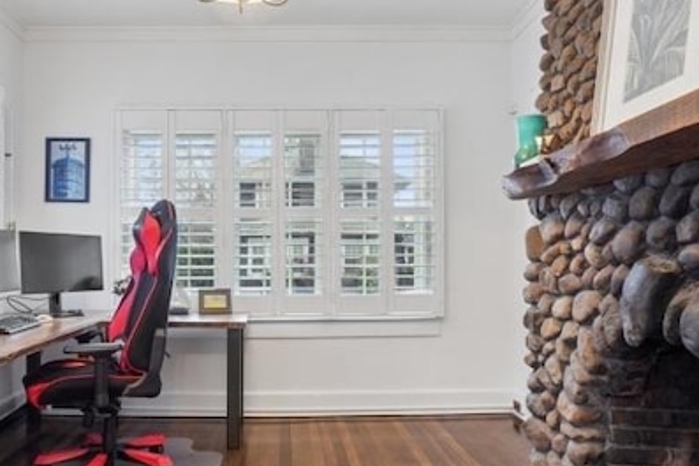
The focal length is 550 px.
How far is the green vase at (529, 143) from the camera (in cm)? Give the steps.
Edge pixels: (531, 112), (530, 161)
Actual size ≈ 21.3 cm
Size in pixels = √((531 − 530)² + (161 − 112)²) = 49 px
Distance from the camera = focal length × actual size ÷ size in pixels = 550 × 21.3 ÷ 49 = 239.1 cm
